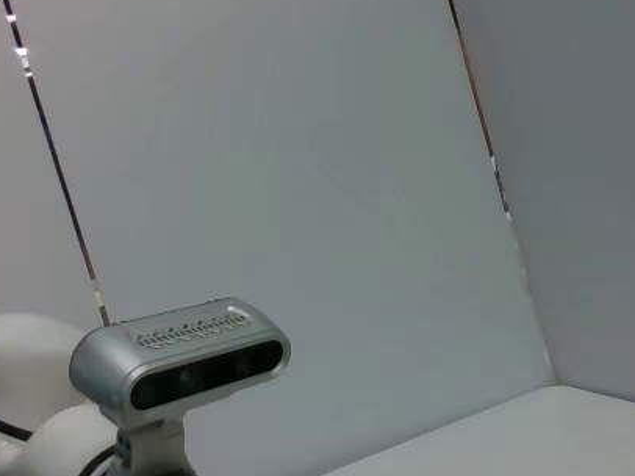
What distance separates the surface at [2, 254] from the surface at [390, 30]?
A: 16 in
B: 29 in
C: 9 in
A: 16 in
What distance separates the surface at [77, 204] from the surface at [294, 246]?
A: 5 in
B: 8 in
B: 8 in
What distance separates the surface at [595, 94] from the surface at [537, 93]?
A: 3 in
B: 5 in
C: 2 in
A: 3 in
What depth would a depth sensor at the camera report for the surface at [77, 204]?
A: 34 in
B: 53 in
C: 22 in
A: 34 in
From where this photo was taken, how far away is the surface at [294, 246]?
A: 20 in
B: 36 in
C: 65 in
B: 36 in
The surface at [595, 94] and the surface at [390, 30]: which is further from the camera?
A: the surface at [390, 30]
B: the surface at [595, 94]
A: the surface at [390, 30]
What distance separates the surface at [457, 409] from the camera?
A: 19 in
B: 37 in
C: 74 in
D: 10 in
B: 37 in
Is the surface at [537, 93] in excess of 40 in from the lens?
A: No
B: Yes
A: No
